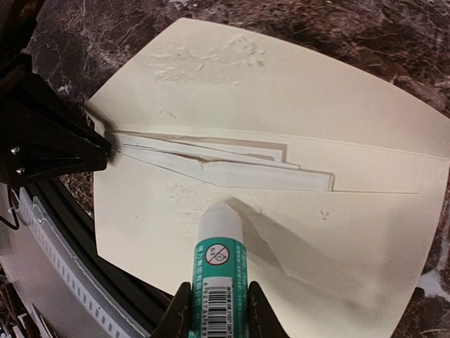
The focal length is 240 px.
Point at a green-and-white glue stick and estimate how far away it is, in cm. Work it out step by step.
Location: (219, 271)
Endpoints: (193, 270), (247, 270)
Apparent size = 247 - 193 = 54 px
True size ≈ 2.1 cm
Depth = focal length * true size / apparent size = 240 * 2.1 / 54 = 9.3 cm
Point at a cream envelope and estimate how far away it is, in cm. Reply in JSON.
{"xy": [281, 120], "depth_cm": 10.3}
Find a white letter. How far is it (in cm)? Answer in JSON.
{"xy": [271, 178], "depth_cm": 11.0}
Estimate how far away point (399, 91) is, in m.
0.079
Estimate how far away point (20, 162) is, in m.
0.122
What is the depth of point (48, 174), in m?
0.136
